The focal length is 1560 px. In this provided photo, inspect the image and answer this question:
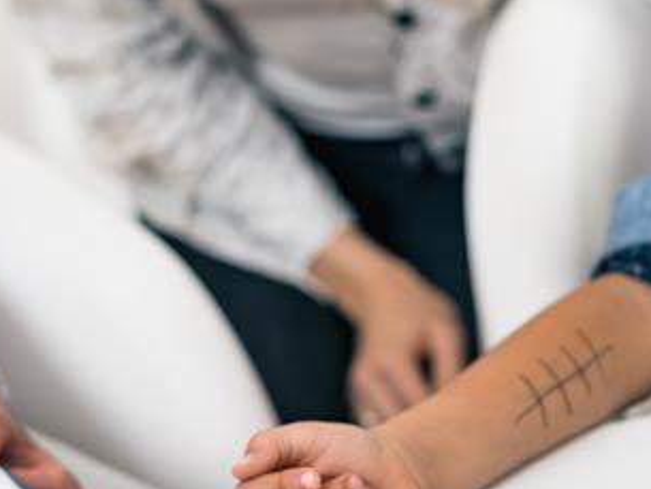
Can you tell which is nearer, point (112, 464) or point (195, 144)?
point (112, 464)

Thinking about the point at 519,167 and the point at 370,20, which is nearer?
the point at 519,167

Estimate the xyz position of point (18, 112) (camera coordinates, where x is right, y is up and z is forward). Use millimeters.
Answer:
(-391, 167, 2026)

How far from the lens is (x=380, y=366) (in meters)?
1.26

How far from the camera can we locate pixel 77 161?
147 centimetres

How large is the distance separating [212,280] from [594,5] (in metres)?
0.44

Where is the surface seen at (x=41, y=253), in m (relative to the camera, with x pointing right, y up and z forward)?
(-0.17, -0.01, 0.97)

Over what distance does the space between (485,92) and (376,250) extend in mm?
261

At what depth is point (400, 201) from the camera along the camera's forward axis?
138 centimetres

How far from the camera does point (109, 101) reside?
1.29m

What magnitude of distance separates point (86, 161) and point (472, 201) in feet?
1.65

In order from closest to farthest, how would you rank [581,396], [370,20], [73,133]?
[581,396]
[370,20]
[73,133]

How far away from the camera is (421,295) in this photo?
1.29m

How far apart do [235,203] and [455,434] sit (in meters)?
0.62

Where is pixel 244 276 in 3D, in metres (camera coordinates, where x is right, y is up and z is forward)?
(-0.07, -0.03, 1.35)

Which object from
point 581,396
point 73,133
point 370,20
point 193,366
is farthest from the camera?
point 73,133

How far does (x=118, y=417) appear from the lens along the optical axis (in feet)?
3.15

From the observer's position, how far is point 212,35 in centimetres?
130

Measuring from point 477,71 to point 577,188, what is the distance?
10.0 inches

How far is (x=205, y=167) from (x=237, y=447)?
42 cm

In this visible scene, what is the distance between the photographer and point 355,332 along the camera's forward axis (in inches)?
53.1

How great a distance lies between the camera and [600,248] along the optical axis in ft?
3.39
